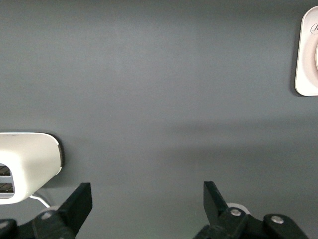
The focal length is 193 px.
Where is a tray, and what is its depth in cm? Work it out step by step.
Location: (301, 65)
Endpoints: (306, 12), (306, 95)
Size in the image = 95 − 12 = 83 px
Physical size ≈ 21.1 cm
Distance from the camera = focal length × physical size ÷ size in the image = 193 × 21.1 ÷ 83 = 49.1 cm
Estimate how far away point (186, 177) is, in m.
0.586
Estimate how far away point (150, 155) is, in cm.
57.4
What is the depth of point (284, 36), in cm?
50.1
